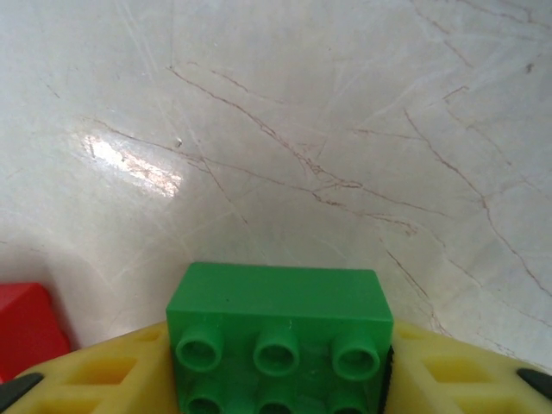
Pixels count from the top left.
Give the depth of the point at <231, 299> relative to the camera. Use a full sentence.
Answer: The point at <231, 299> is at a depth of 7.5 centimetres.
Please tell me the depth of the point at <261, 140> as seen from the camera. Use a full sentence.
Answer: Measured from the camera, the point at <261, 140> is 7.6 centimetres away.
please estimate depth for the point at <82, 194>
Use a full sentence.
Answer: From the viewpoint of this photo, the point at <82, 194> is 8.4 centimetres away.
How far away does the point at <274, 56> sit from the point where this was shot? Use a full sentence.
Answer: The point at <274, 56> is at a depth of 6.9 centimetres.
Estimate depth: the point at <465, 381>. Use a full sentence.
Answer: The point at <465, 381> has a depth from the camera of 6.9 centimetres.
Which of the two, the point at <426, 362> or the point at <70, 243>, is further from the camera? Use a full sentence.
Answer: Of the pair the point at <426, 362> and the point at <70, 243>, the one farther out is the point at <70, 243>.
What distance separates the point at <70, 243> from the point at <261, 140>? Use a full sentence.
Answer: Taking depth into account, the point at <70, 243> and the point at <261, 140> are 5.9 centimetres apart.
